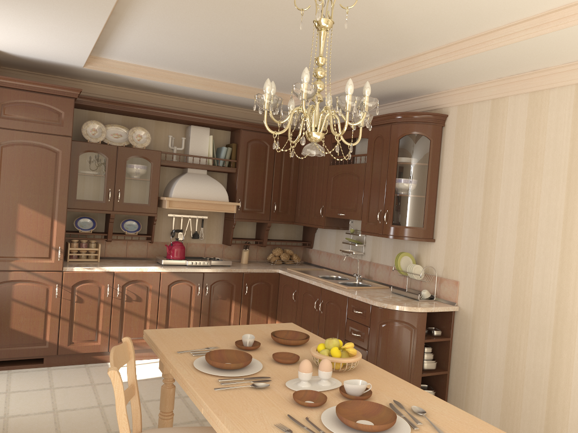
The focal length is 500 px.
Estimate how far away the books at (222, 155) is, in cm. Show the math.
Edge pixels: (222, 146), (220, 166)
True size: about 21.0 cm
Apparent size = sqrt((222 - 220)^2 + (166 - 146)^2) = 20 px
Distance = focal length * true size / apparent size = 500 * 21.0 / 20 = 525.0 cm
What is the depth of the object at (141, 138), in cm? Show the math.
Edge pixels: (128, 137), (151, 137)
True size: about 21.9 cm
Apparent size = 151 - 128 = 23 px
Distance = focal length * true size / apparent size = 500 * 21.9 / 23 = 476.1 cm
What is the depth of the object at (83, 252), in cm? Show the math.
Edge pixels: (67, 251), (100, 252)
True size: about 30.6 cm
Apparent size = sqrt((100 - 67)^2 + (252 - 251)^2) = 33 px
Distance = focal length * true size / apparent size = 500 * 30.6 / 33 = 463.6 cm
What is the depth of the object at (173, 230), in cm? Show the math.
Edge pixels: (172, 215), (171, 240)
True size: about 25.2 cm
Apparent size = sqrt((172 - 171)^2 + (240 - 215)^2) = 25 px
Distance = focal length * true size / apparent size = 500 * 25.2 / 25 = 504.0 cm
